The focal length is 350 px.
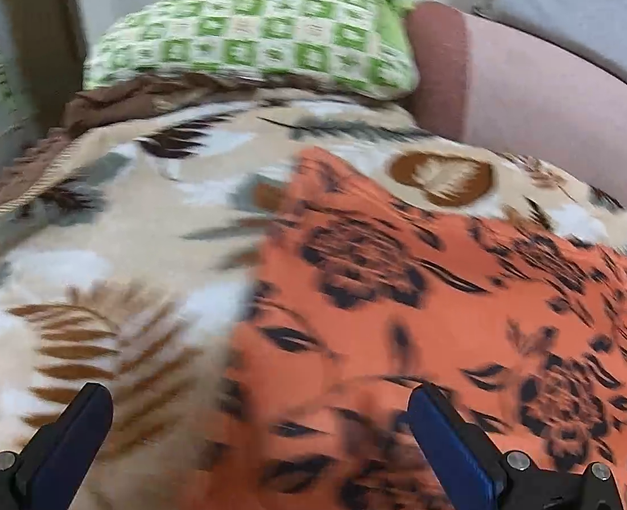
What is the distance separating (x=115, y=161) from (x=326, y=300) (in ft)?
0.86

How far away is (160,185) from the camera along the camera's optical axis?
0.31 metres

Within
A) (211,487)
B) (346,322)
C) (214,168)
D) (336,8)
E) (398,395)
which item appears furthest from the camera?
(336,8)

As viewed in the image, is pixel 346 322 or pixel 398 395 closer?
pixel 398 395

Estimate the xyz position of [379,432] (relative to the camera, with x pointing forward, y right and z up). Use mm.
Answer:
(132, 30, -74)

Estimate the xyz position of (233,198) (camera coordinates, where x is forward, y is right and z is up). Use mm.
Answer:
(298, -69, 50)

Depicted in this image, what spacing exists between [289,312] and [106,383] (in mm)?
109

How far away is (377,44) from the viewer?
1.250 feet

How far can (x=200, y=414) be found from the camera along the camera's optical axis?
0.15 m

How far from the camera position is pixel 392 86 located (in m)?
0.40

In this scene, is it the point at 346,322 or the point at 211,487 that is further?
the point at 346,322

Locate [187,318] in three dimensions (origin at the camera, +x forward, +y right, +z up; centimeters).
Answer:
(19.8, -7.5, -3.8)

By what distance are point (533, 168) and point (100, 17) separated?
1.12m

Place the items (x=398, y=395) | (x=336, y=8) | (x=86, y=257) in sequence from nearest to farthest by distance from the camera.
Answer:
(x=398, y=395) < (x=86, y=257) < (x=336, y=8)

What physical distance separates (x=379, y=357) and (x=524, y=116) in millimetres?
489

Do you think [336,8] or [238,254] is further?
[336,8]

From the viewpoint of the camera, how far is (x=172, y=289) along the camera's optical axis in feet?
0.71

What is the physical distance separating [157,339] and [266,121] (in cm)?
29.2

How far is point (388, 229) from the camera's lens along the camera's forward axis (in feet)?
0.74

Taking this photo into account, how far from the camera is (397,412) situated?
0.14 m

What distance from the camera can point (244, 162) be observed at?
344mm

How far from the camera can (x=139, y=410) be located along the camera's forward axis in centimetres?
14.6

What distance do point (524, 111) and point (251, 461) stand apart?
1.854ft
